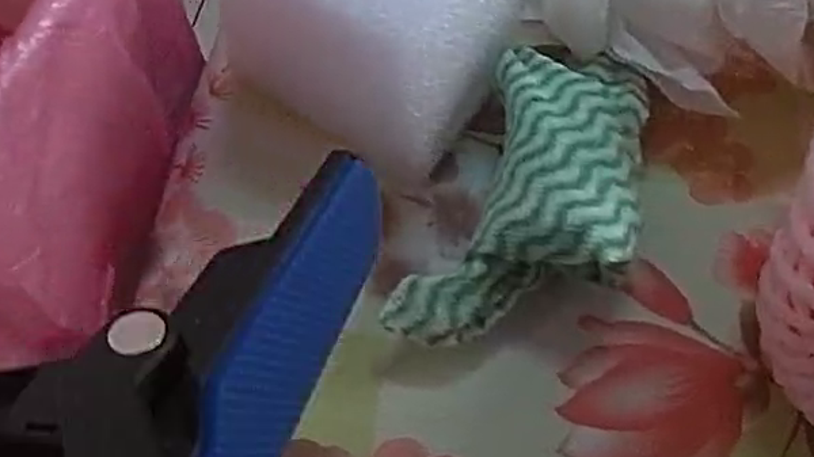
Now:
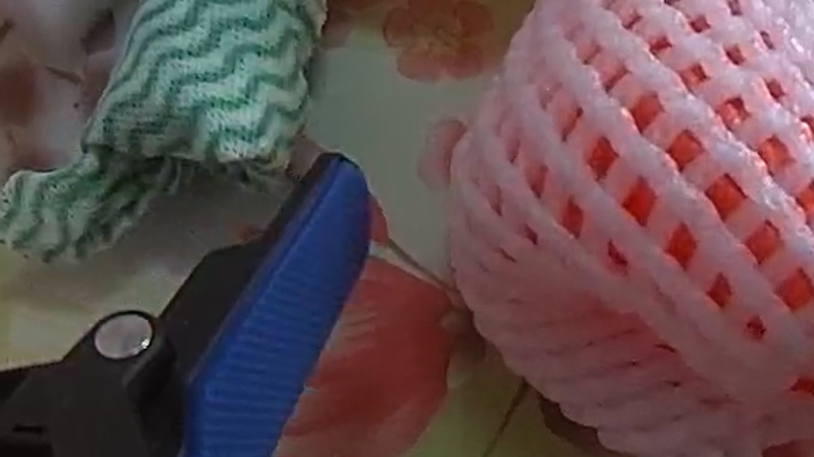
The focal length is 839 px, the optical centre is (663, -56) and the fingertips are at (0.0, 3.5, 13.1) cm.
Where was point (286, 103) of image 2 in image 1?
[636, 221]
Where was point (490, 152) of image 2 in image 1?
[806, 246]
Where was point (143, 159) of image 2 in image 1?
[520, 264]
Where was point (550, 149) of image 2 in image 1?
out of view
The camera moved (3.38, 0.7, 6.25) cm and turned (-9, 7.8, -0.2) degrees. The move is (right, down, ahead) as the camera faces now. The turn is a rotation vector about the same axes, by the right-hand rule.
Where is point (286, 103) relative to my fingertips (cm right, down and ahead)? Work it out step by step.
In image 1: (636, 221)
Lens distortion: too large to triangulate
Depth by eye ~ 13.8 cm
Right of the camera ~ -6.8 cm
Down from the camera ~ 2.9 cm
Offset = (right, down, depth) - fingertips = (-6.8, 2.9, 13.8) - (0.0, 3.5, 13.1) = (-6.8, -0.6, 0.7) cm
Between the fingers? no
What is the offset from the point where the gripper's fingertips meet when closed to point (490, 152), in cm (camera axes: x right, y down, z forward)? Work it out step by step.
In image 1: (806, 246)
Lens distortion: too large to triangulate
Depth by eye ~ 12.5 cm
Right of the camera ~ -2.7 cm
Down from the camera ~ 3.2 cm
Offset = (right, down, depth) - fingertips = (-2.7, 3.2, 12.5) - (0.0, 3.5, 13.1) = (-2.7, -0.3, -0.6) cm
Between the fingers? maybe
